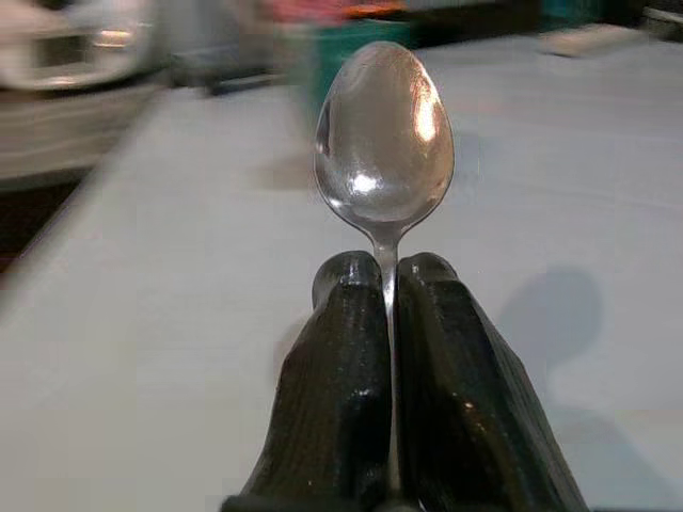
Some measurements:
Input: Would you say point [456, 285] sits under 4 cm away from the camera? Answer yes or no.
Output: no
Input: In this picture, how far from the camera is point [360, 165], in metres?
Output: 0.119 m
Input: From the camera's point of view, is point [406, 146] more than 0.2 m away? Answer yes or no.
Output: no
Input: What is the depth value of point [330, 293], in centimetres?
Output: 8.1 cm
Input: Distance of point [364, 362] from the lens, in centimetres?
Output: 6.4 cm
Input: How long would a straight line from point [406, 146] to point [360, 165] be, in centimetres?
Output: 1.4 cm
